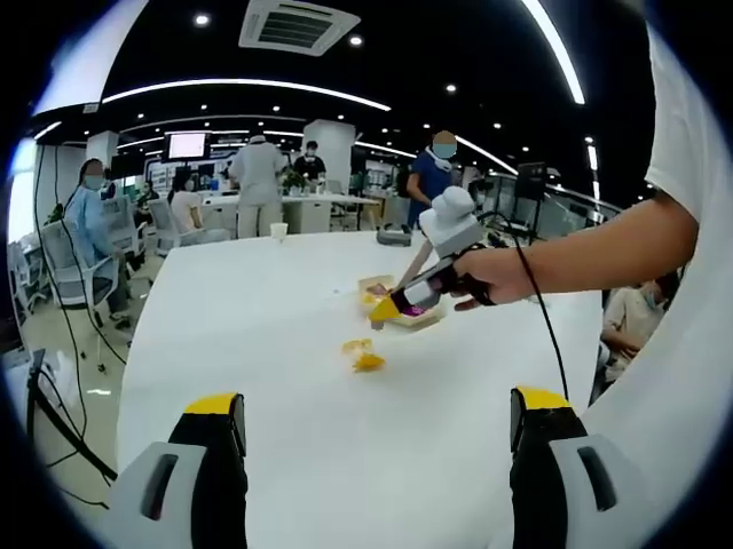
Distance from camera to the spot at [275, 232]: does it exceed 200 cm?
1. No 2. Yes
1.
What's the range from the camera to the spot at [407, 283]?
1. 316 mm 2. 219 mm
1.
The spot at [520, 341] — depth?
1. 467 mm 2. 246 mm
1.
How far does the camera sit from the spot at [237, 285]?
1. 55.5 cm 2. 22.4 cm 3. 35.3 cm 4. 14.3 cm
1.
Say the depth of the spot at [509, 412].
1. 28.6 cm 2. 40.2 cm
1.
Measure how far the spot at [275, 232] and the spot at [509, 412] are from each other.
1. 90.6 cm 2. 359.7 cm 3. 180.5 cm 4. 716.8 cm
1.
